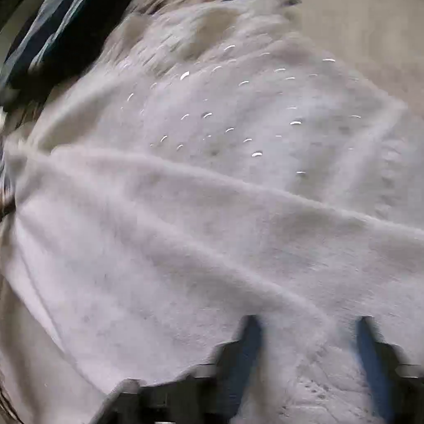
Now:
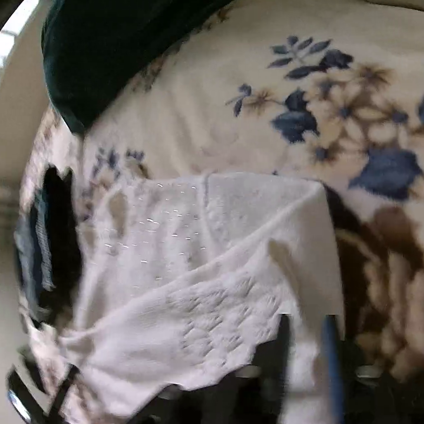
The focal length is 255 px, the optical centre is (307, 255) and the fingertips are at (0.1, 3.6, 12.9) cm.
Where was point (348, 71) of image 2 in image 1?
out of view
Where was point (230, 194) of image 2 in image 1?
out of view
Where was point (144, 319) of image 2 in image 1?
[152, 195]
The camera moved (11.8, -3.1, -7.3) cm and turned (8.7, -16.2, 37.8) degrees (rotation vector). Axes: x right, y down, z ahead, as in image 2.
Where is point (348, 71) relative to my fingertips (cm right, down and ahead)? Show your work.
Same point in image 1: out of view, so can't triangulate
Depth ≈ 18.3 cm
Right of the camera ≈ 3.7 cm
Down from the camera ≈ -16.6 cm
From the fingertips = (right, down, depth) − fingertips = (3.7, -16.6, 18.3) − (0.1, 3.6, 12.9) = (3.6, -20.2, 5.4) cm
Is that point where the fingertips would close? no
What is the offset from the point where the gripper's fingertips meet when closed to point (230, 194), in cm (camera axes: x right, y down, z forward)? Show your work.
Same point in image 1: out of view, so can't triangulate
Depth ≈ 18.9 cm
Right of the camera ≈ -6.0 cm
Down from the camera ≈ -4.8 cm
From the fingertips = (right, down, depth) − fingertips = (-6.0, -4.8, 18.9) − (0.1, 3.6, 12.9) = (-6.1, -8.4, 6.0) cm
Is that point where the fingertips would close? no
